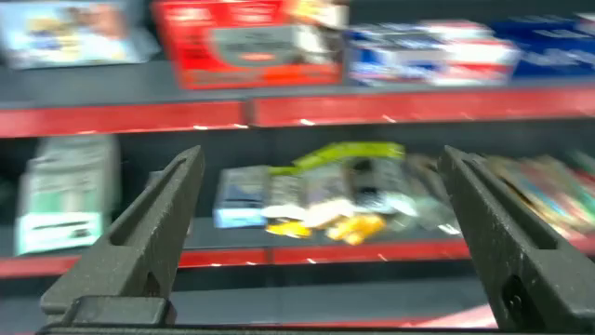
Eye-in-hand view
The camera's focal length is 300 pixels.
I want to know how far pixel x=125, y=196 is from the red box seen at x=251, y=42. 66.2 cm
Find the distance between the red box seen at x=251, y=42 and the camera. 40.4 cm
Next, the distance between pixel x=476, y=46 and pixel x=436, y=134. 50.2 cm
